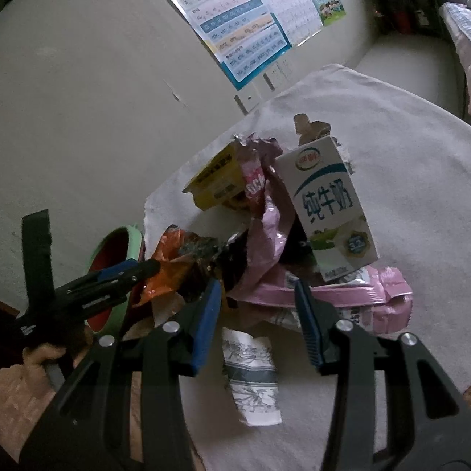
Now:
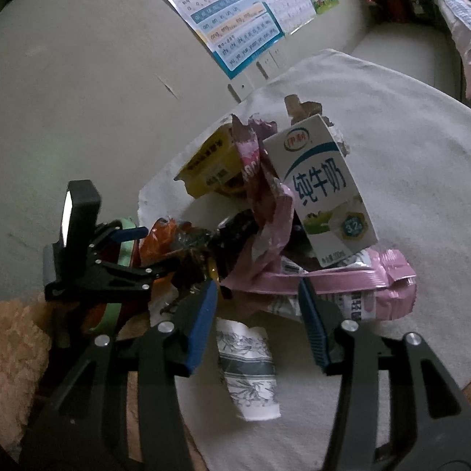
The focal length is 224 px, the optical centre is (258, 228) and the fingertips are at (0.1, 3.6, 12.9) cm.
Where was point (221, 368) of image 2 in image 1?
[226, 376]
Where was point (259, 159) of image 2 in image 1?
[265, 177]
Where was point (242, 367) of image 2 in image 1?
[247, 375]
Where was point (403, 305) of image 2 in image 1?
[399, 320]
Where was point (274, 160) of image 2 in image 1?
[285, 178]
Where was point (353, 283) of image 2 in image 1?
[353, 299]
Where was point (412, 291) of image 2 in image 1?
[408, 307]
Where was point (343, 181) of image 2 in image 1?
[349, 201]
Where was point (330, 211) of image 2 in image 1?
[336, 229]
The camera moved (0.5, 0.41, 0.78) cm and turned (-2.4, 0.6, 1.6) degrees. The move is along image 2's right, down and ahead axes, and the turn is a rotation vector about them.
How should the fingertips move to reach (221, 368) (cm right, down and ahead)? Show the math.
Match in image 1: (226, 376)
Lens distortion: too large to triangulate
Depth ≈ 14.7 cm
Right of the camera ≈ -2.9 cm
Down from the camera ≈ 10.9 cm
From the fingertips = (right, down, depth) − fingertips = (-2.9, 10.9, 14.7) − (0.1, 3.6, 12.9) = (-3.0, 7.3, 1.8) cm
Between the fingers? no
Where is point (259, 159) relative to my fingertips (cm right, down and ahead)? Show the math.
Match in image 1: (265, 177)
Lens distortion: small
Corrected for the turn = (265, 177) rotated by (2.4, -0.6, -1.6) degrees = (261, 167)
Parallax in y = 167 − 159 = 8 px, too small to triangulate
Depth ≈ 16.3 cm
Right of the camera ≈ 0.1 cm
Down from the camera ≈ -5.2 cm
From the fingertips = (right, down, depth) − fingertips = (0.1, -5.2, 16.3) − (0.1, 3.6, 12.9) = (0.0, -8.8, 3.4) cm
Between the fingers? no
